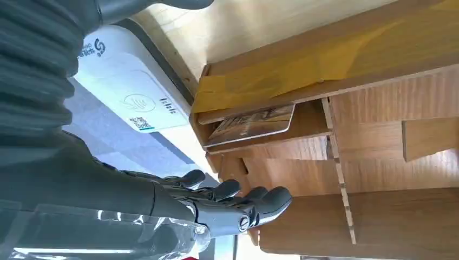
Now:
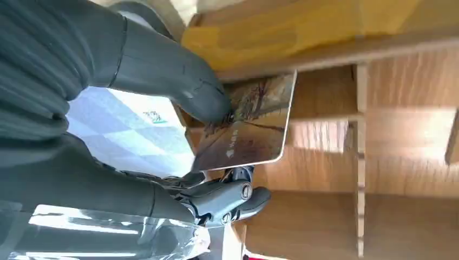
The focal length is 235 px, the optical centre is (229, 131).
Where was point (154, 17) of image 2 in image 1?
[140, 30]
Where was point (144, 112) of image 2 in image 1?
[132, 119]
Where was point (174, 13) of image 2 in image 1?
[158, 27]
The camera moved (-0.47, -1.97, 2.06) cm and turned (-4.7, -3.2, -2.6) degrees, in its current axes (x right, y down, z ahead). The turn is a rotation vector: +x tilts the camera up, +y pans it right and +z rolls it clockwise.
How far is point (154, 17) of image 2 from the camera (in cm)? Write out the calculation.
Same point in image 1: (140, 30)
Lens distortion: small
With the camera's turn undone = (140, 30) rotated by (4.7, 3.2, 2.6) degrees = (157, 5)
Parallax in y = 5 - 17 = -12 px
Pixels from centre = 5 - 131 = -126 px
Depth = (focal length * move down - pixels from centre * move ahead) / parallax = (235 * (-1.97) - (-126) * 2.06) / (-12) = (-462.95 - (-259.56)) / (-12) = -203.39 / (-12) = 16.9 cm
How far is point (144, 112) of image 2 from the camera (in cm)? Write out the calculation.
Same point in image 1: (132, 119)
Lens distortion: small
With the camera's turn undone = (132, 119) rotated by (4.7, 3.2, 2.6) degrees = (147, 96)
Parallax in y = 96 - 112 = -16 px
Pixels from centre = 96 - 131 = -35 px
Depth = (focal length * move down - pixels from centre * move ahead) / parallax = (235 * (-1.97) - (-35) * 2.06) / (-16) = (-462.95 - (-72.1)) / (-16) = -390.85 / (-16) = 24.4 cm
